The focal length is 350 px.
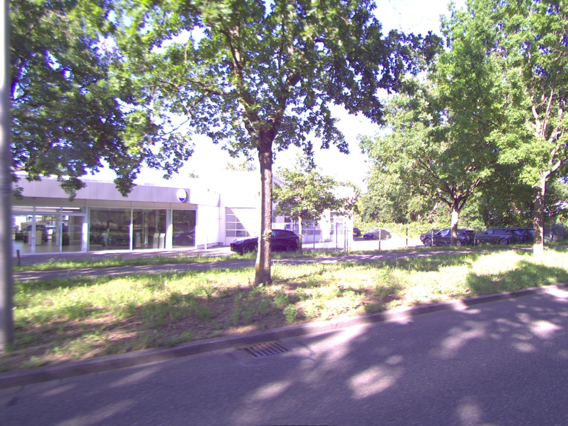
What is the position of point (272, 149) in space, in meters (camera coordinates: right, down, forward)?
(-0.28, -1.46, 8.37)

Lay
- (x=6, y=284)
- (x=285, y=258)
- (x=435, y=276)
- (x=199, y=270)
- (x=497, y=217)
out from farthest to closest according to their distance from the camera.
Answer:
(x=497, y=217)
(x=285, y=258)
(x=199, y=270)
(x=435, y=276)
(x=6, y=284)

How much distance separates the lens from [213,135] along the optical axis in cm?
939

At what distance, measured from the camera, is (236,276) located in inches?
340

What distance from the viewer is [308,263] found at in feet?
35.1

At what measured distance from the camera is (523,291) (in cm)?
771

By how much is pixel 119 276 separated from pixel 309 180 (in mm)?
10789

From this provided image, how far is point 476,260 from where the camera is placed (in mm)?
12079

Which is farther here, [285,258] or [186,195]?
[186,195]

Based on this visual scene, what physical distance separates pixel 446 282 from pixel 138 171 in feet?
24.8

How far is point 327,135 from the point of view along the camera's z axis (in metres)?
9.74

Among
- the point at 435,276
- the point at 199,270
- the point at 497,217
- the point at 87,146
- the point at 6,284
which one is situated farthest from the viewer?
the point at 497,217

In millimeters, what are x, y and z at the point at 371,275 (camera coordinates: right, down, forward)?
(2315, 1592, 9119)

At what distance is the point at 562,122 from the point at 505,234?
27261 mm

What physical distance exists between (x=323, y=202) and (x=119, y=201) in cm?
1573

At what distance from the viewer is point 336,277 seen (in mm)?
8465

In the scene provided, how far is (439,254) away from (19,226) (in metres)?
23.9

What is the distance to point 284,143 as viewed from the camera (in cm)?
866

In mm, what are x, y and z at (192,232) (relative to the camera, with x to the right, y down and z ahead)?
(-7208, 1476, 27946)

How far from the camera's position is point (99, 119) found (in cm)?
1100

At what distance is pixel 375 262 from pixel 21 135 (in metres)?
10.8

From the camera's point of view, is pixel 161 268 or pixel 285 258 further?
pixel 285 258

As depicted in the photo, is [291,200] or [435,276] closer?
[435,276]
